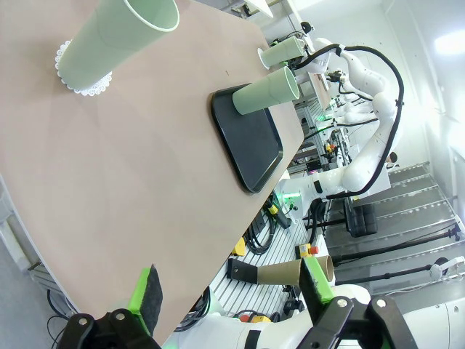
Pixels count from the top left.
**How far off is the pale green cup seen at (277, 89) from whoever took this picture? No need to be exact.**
23 in

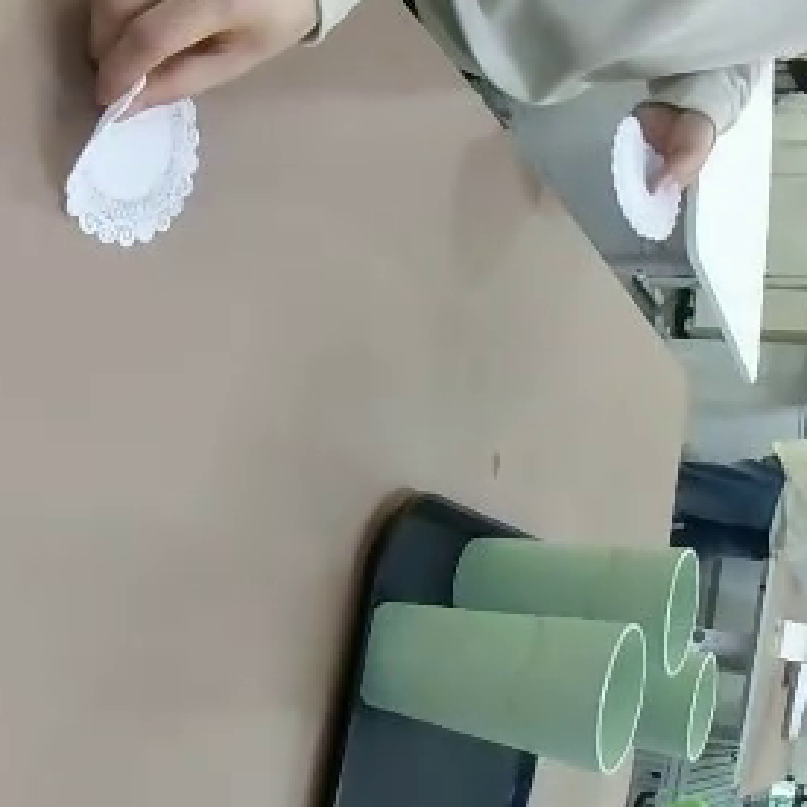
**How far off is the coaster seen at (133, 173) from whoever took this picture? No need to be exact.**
17 in

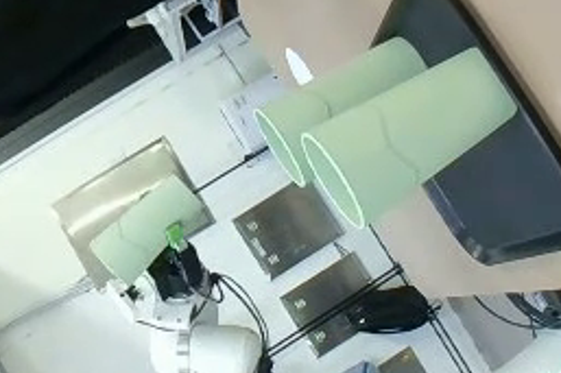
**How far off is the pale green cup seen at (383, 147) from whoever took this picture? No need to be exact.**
22 in

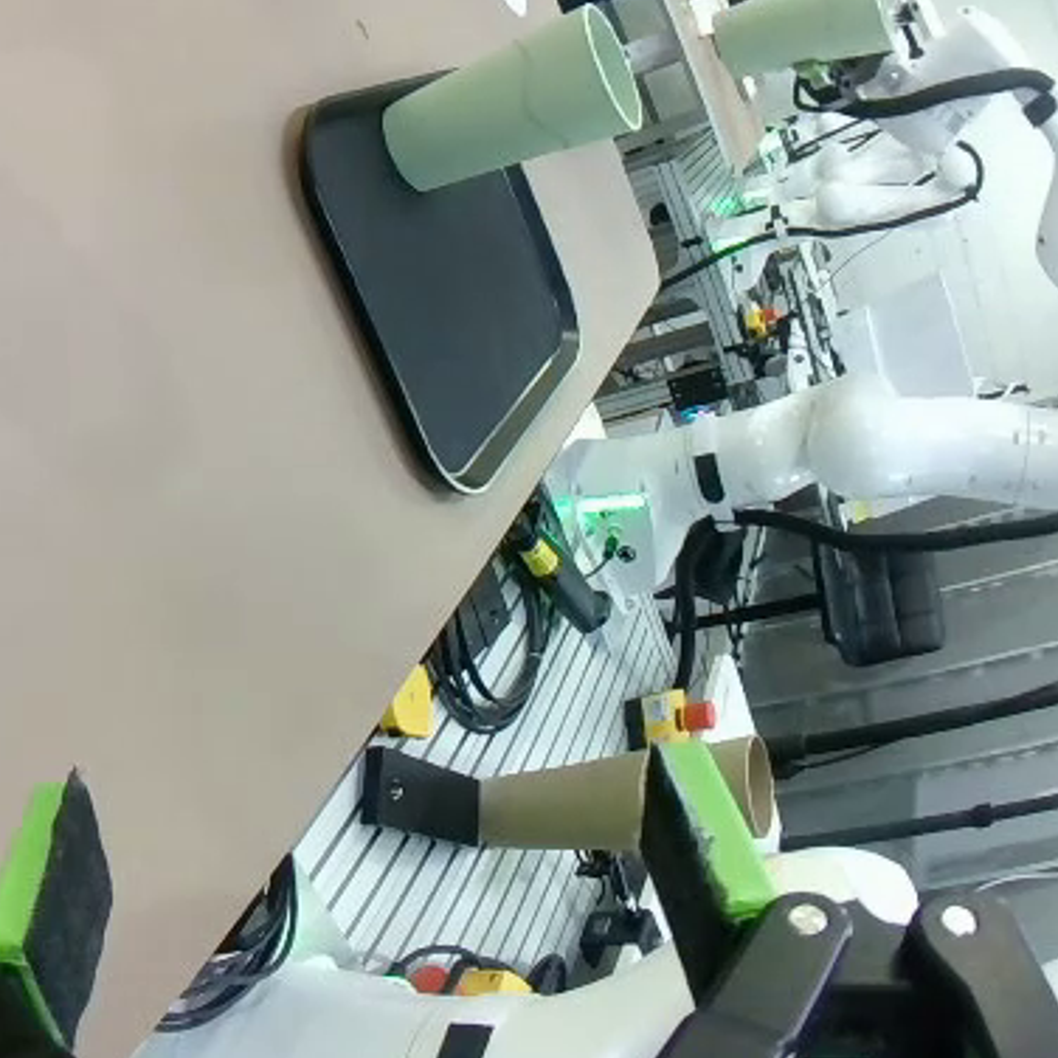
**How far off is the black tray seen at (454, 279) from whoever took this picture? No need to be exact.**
28 in

